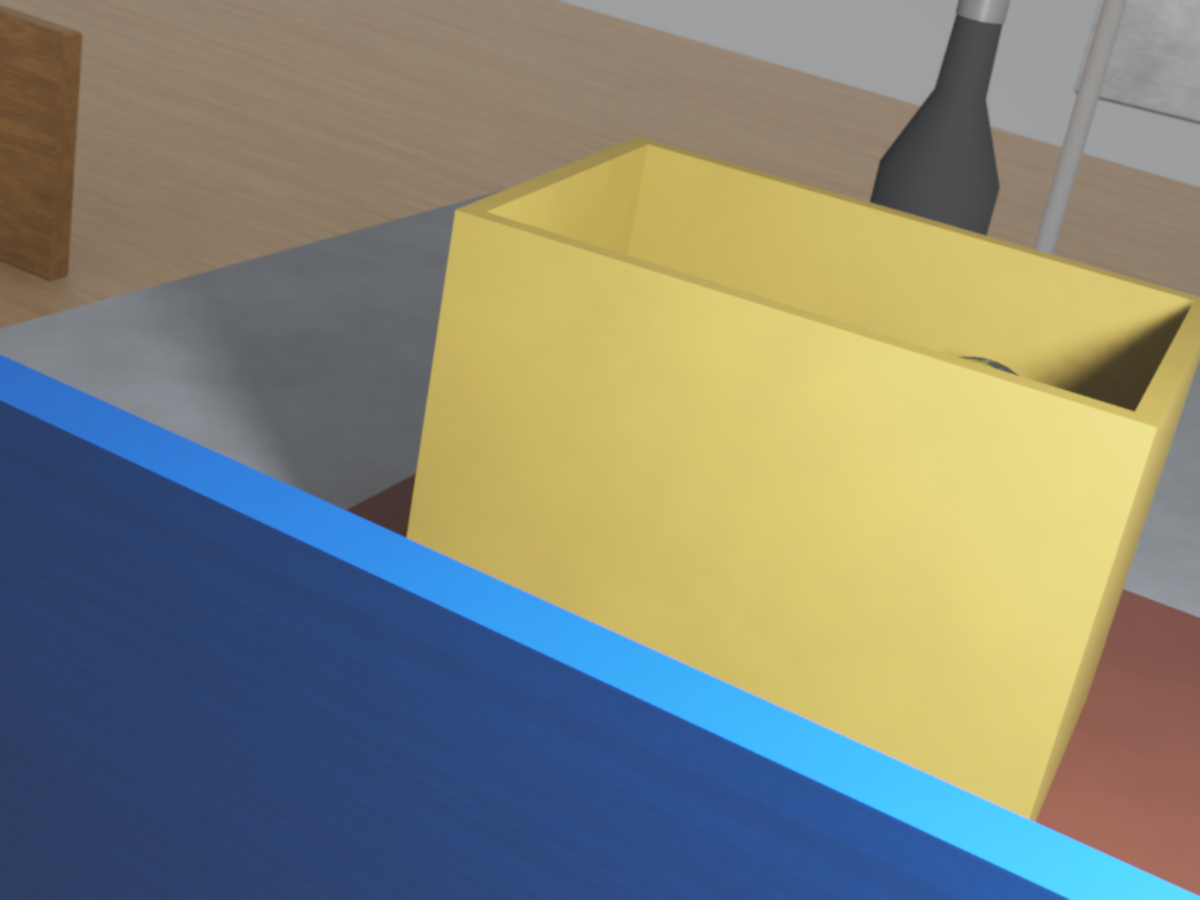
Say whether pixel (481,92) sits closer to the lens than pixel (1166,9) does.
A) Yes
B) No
B) No

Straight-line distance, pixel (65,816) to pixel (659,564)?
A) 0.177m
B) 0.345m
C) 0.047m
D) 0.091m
B) 0.345m

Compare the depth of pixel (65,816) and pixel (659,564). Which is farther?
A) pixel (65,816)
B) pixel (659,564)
B) pixel (659,564)

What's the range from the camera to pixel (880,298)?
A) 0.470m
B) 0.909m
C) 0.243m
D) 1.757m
B) 0.909m

